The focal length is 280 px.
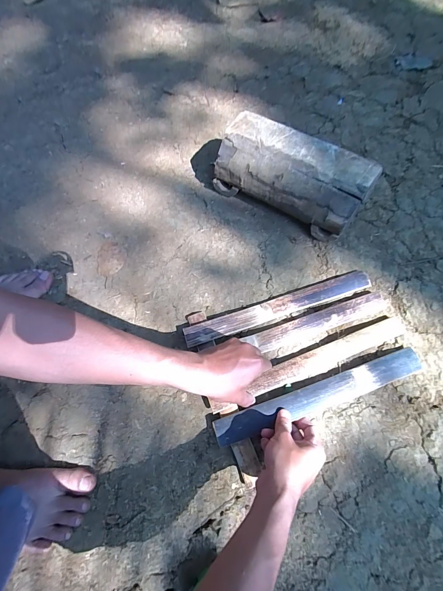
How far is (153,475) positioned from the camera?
42.0 cm

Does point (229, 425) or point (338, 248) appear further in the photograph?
point (338, 248)

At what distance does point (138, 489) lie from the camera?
41.1 cm

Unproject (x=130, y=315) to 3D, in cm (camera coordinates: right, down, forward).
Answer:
(-17.3, 3.9, 53.2)

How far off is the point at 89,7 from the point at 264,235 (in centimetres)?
110.8

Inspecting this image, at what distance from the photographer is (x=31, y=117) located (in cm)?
79.8

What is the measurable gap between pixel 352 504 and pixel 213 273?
0.43 meters

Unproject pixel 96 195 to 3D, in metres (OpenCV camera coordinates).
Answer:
(-0.290, -0.229, 0.663)

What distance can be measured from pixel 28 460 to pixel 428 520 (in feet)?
1.99

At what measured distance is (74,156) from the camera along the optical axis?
28.10 inches

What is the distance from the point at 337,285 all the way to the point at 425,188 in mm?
336

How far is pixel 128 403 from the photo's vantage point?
46.3 cm

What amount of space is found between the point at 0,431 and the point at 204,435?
33.2 cm

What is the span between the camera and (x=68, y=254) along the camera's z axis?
595mm

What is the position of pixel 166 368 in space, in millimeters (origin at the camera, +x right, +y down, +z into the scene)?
(-65, 88, 332)

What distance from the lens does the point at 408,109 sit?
2.413 ft

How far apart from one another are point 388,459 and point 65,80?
1.24 meters

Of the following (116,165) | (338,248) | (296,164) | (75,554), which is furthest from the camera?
(116,165)

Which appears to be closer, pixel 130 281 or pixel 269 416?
pixel 269 416

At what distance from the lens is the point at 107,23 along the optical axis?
0.97m

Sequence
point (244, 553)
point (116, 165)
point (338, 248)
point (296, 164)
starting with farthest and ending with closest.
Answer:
1. point (116, 165)
2. point (338, 248)
3. point (296, 164)
4. point (244, 553)

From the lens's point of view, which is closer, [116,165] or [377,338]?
[377,338]

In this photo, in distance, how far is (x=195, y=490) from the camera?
416 mm
